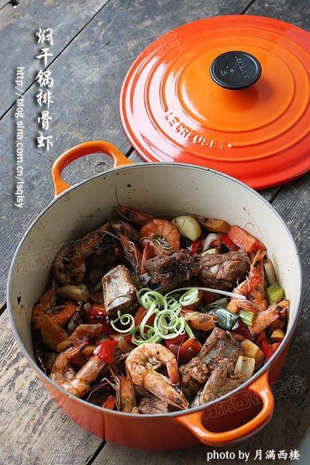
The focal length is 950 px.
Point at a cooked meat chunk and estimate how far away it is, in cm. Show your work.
Pixel: (208, 360)
Edges: (182, 388), (232, 336)
Apparent span = sqrt((232 - 182)^2 + (388 - 336)^2) = 72 px
True span: about 5.7 cm
Depth = focal length * true span / apparent span = 950 * 5.7 / 72 = 75.2 cm
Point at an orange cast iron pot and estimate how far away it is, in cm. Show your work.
Pixel: (159, 201)
Edges: (96, 141), (215, 443)
Apparent span = sqrt((215 - 96)^2 + (443 - 141)^2) = 325 px
True span: about 27.2 cm
Depth = focal length * true span / apparent span = 950 * 27.2 / 325 = 79.5 cm
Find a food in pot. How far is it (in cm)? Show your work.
Pixel: (160, 312)
Edges: (34, 335), (283, 291)
Apparent span = sqrt((283 - 34)^2 + (335 - 291)^2) = 253 px
True span: about 21.2 cm
Depth = focal length * true span / apparent span = 950 * 21.2 / 253 = 79.6 cm
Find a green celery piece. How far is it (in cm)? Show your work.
Pixel: (224, 317)
Edges: (212, 308), (234, 325)
Apparent span = sqrt((234 - 212)^2 + (325 - 308)^2) = 28 px
True span: about 2.3 cm
Depth = focal length * true span / apparent span = 950 * 2.3 / 28 = 78.0 cm
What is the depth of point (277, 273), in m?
0.81
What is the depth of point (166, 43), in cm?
97.8
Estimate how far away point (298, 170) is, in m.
0.89
